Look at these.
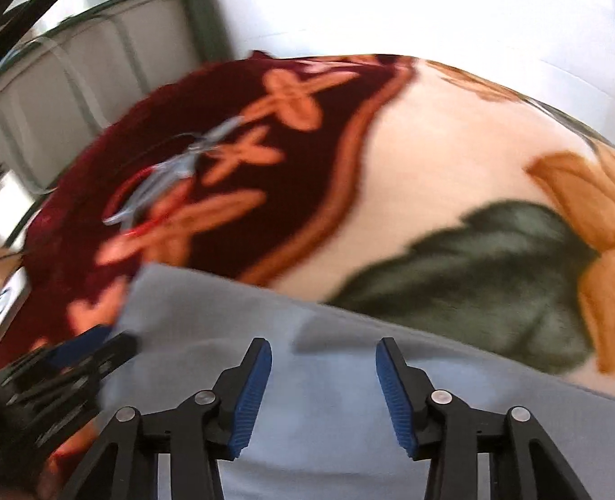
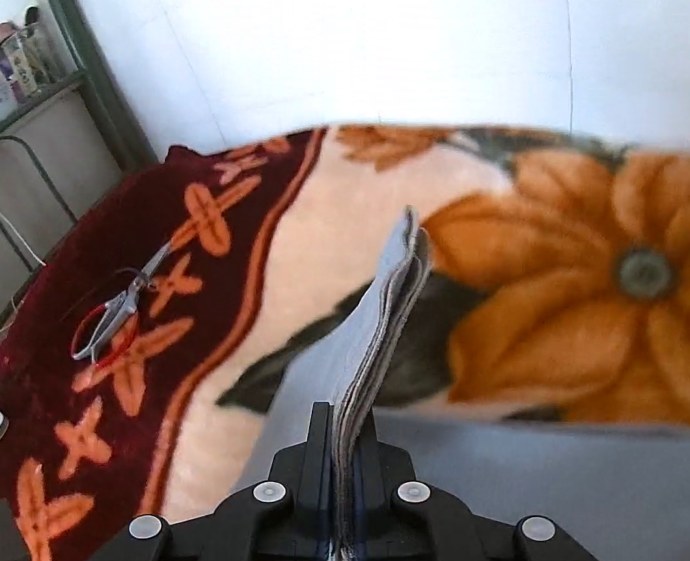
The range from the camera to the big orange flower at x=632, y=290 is 32.4 centimeters.
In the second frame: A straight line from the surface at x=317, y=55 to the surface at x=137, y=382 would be 55.9 centimeters long.
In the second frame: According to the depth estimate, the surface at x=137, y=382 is 38.8 centimeters from the camera.
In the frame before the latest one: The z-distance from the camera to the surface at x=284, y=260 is 19.7 centimeters.
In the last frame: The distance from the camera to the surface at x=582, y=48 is 45.2 centimeters.
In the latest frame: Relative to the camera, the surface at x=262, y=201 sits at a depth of 54.4 centimeters.
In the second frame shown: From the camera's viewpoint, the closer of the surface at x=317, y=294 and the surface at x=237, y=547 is the surface at x=237, y=547.
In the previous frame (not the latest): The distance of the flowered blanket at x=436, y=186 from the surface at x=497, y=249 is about 7.7 centimeters.
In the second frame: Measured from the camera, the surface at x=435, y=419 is 27.3 centimeters away.
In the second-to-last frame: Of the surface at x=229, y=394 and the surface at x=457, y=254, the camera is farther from the surface at x=457, y=254.
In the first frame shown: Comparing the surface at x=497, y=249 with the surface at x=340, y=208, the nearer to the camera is the surface at x=497, y=249.
